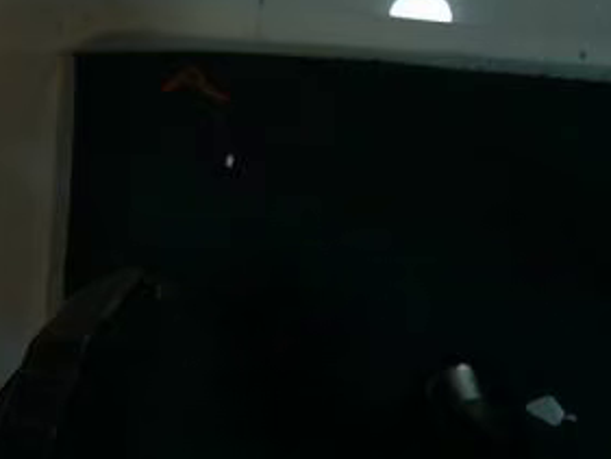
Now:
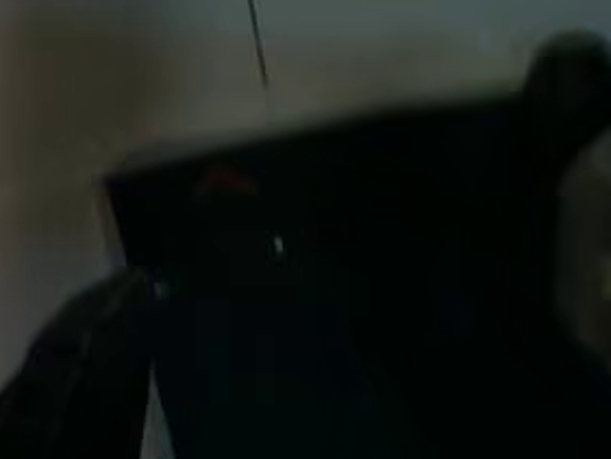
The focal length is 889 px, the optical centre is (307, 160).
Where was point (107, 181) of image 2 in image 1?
[77, 55]
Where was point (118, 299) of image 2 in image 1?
on the gripper
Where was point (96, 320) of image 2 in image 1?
on the gripper
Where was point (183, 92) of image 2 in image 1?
out of view
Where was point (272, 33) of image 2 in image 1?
out of view
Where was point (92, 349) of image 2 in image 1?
on the gripper
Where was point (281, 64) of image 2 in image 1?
out of view
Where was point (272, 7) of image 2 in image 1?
out of view
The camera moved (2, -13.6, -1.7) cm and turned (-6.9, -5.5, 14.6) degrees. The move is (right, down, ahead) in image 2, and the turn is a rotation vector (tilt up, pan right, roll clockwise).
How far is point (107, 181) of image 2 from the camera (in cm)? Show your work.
Same point in image 1: (77, 55)
Lens distortion: small
With the camera's turn undone = (77, 55) rotated by (6.9, 5.5, -14.6) degrees = (130, 0)
Disparity in y = 0 − 181 = -181 px
Pixels from centre = 0 − 160 = -160 px
Depth = (focal length × move down − pixels from centre × move ahead) / disparity = (889 × (-13.6) − (-160) × (-1.7)) / (-181) = (-12090.4 − 272) / (-181) = -12362.4 / (-181) = 68.3 cm
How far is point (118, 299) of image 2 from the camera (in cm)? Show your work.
Same point in image 1: it moves with the camera, so can't triangulate
Depth by eye ≈ 10.1 cm
